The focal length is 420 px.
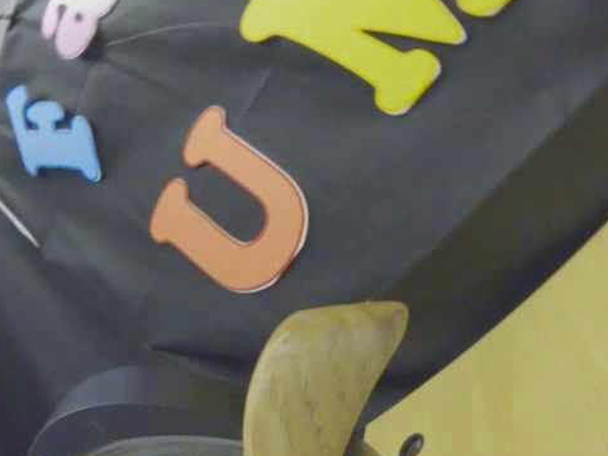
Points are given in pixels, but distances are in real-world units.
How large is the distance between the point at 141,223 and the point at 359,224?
446mm

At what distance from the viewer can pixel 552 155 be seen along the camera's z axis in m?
0.524

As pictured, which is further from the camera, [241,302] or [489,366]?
[241,302]

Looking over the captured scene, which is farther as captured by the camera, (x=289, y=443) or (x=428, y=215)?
(x=428, y=215)

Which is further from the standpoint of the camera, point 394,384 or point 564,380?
point 394,384

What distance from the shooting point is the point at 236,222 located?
0.747m

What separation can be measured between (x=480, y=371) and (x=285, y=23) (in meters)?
0.678

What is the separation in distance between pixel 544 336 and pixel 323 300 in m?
0.388

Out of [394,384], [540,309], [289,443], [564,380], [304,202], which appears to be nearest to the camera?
[289,443]

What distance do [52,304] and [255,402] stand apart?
3.215 feet

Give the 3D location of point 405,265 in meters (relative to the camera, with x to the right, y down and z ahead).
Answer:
(0.166, 0.064, 0.667)

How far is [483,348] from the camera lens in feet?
2.027

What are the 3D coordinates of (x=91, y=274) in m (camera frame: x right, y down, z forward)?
(-0.480, 0.092, 0.860)

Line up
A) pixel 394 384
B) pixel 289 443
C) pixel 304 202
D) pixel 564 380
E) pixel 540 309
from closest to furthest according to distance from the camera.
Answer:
pixel 289 443, pixel 564 380, pixel 540 309, pixel 304 202, pixel 394 384

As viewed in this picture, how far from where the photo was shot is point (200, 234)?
2.561ft

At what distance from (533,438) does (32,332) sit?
103.3cm

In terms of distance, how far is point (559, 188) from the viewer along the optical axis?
542 mm

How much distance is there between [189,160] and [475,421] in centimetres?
67.4

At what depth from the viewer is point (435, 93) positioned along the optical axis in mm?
554

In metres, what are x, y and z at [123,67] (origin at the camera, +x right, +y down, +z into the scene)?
(-0.331, -0.374, 0.698)

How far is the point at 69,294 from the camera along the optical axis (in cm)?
86.5

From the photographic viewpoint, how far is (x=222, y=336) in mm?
843

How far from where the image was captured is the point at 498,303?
644mm
